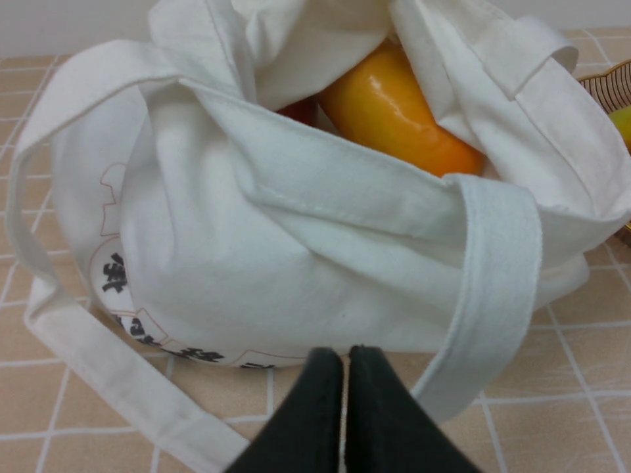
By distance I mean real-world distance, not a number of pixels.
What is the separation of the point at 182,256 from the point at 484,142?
0.17 m

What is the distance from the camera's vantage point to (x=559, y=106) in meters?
0.28

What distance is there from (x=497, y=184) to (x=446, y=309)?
0.06m

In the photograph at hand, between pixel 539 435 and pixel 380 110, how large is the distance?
0.629 feet

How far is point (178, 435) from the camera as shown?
0.965 feet

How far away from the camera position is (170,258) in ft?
0.80

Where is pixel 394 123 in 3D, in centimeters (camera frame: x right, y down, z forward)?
(4.5, -6.5, 33.8)

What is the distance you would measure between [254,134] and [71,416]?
0.19m

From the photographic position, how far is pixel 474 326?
186mm

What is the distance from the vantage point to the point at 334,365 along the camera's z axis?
10.5cm

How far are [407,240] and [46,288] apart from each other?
0.22 m

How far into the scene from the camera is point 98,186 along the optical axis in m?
0.30

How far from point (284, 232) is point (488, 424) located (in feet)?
0.50

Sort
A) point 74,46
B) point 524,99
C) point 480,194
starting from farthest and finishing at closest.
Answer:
point 74,46 > point 524,99 > point 480,194

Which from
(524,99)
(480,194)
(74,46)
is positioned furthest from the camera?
(74,46)

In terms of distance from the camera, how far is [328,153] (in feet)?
0.68

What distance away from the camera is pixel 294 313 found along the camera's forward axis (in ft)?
0.81

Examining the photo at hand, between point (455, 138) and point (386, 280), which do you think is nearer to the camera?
point (386, 280)

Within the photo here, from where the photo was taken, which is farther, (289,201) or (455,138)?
(455,138)

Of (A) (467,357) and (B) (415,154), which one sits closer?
(A) (467,357)

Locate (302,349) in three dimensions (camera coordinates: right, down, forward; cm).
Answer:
(-0.6, 5.1, 26.4)

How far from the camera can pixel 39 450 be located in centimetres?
29.4

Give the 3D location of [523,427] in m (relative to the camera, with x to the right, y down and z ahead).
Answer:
(0.104, 0.096, 0.294)
